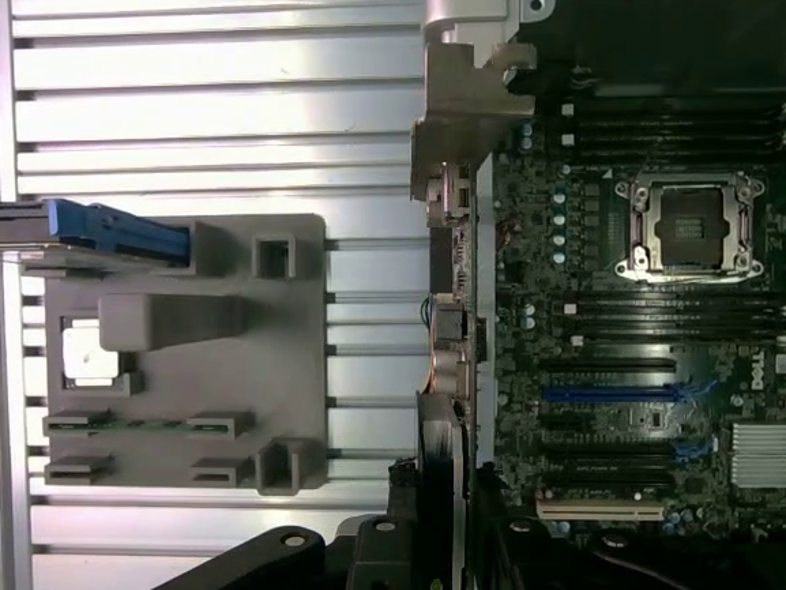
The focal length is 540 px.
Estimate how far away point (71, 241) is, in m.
0.26
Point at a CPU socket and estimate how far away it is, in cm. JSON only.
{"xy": [691, 220], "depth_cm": 37.0}
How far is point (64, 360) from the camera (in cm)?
39.8
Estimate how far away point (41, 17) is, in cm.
41.3
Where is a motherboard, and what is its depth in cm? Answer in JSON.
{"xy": [676, 359], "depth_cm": 37.5}
